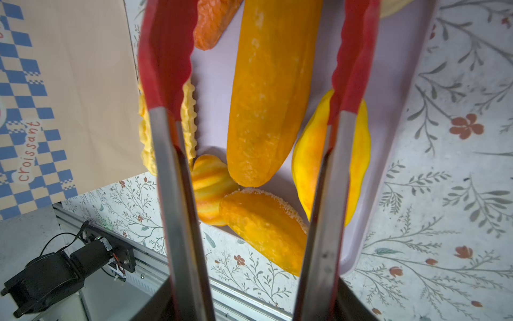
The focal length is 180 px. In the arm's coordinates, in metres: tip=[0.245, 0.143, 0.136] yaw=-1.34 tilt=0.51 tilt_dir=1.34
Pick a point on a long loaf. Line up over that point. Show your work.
Long loaf: at (266, 97)
Going straight down, the gripper lands at: (293, 191)
Error right in the image ≈ -0.021 m
Error up in the image ≈ 0.080 m
Image right, in the arm's axes = (cos(yaw), sin(yaw)) = (cos(-1.34), sin(-1.34)) = (0.229, -0.973)
Image up, in the arm's axes = (-sin(yaw), cos(yaw)) = (0.973, 0.229)
Move = error right × image right + error up × image up = -0.021 × (0.229, -0.973) + 0.080 × (0.973, 0.229) = (0.073, 0.039) m
Target = tip + move = (0.245, 0.143) + (0.073, 0.039) = (0.318, 0.182) m
Length of the move = √(0.073² + 0.039²) = 0.083 m
Lined up already (within 0.02 m)? 0.083 ≥ 0.02, so no
